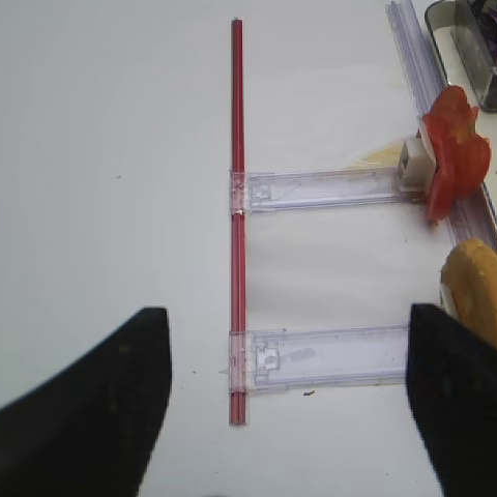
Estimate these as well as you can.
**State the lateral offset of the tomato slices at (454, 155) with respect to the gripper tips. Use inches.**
right by 4.7 inches

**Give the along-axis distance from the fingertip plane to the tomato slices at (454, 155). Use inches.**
9.8 inches

